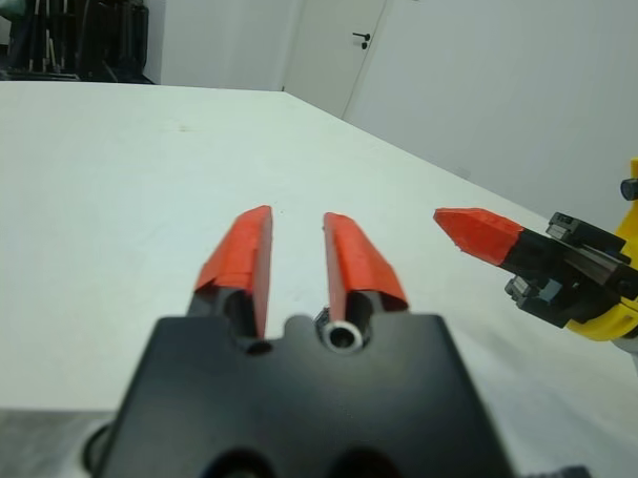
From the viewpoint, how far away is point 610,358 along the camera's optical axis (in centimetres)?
33.8

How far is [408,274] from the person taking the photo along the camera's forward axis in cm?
34.7

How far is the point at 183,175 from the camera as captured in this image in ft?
1.225

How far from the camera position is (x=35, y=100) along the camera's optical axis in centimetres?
42.8

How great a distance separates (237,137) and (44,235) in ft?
1.208

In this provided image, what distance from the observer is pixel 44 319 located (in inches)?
6.86

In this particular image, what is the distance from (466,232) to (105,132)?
1.467ft

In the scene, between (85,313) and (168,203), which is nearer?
(85,313)

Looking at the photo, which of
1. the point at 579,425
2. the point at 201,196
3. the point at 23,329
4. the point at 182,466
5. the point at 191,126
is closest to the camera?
the point at 182,466

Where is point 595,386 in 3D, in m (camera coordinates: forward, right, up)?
(0.294, 0.252, -0.134)

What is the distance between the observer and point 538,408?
0.250m

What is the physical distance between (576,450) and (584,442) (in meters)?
0.016

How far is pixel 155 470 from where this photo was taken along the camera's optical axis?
38mm

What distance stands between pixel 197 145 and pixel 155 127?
0.250ft

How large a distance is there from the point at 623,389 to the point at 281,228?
36.6 cm

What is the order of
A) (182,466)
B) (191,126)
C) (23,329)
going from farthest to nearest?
(191,126), (23,329), (182,466)

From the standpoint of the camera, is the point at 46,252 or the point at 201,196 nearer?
the point at 46,252

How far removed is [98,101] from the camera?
0.494 metres

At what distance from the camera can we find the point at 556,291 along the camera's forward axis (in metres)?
0.218

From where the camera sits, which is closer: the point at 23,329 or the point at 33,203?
the point at 23,329

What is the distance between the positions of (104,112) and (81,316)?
1.333ft

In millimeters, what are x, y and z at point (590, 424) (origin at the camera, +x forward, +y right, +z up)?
(252, 214, -147)

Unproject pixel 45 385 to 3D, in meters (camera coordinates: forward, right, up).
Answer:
(0.147, -0.137, -0.073)
